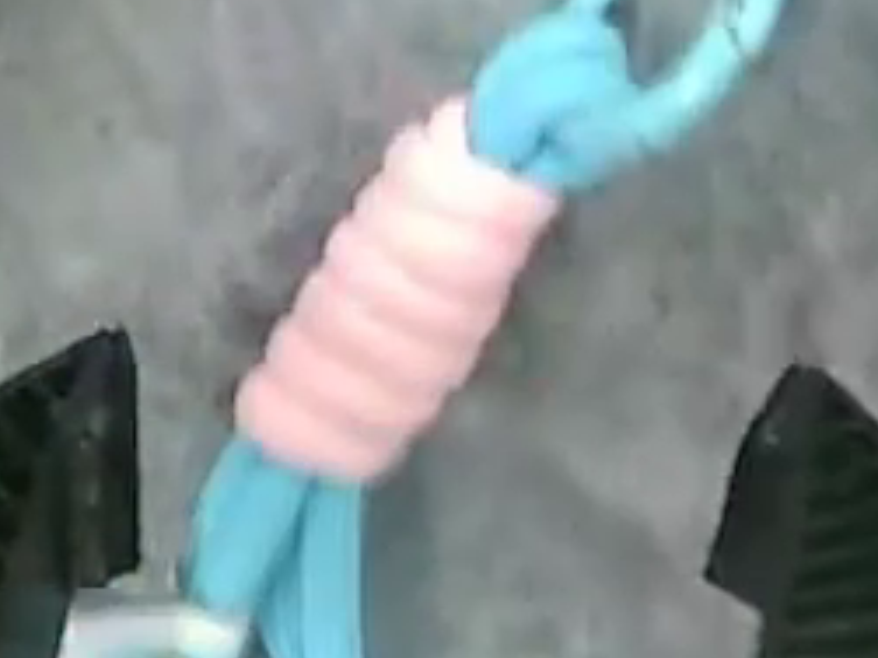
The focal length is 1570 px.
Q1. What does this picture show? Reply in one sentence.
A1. A blue cord with a pink coiled wrap around it lies on a mottled grey surface, between two black gripper fingers.

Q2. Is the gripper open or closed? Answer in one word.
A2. Open

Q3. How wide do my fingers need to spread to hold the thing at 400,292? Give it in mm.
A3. It measures about 16 millimetres.

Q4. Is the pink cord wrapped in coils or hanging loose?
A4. Wrapped in coils

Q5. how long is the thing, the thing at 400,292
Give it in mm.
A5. About 32 millimetres, I think.

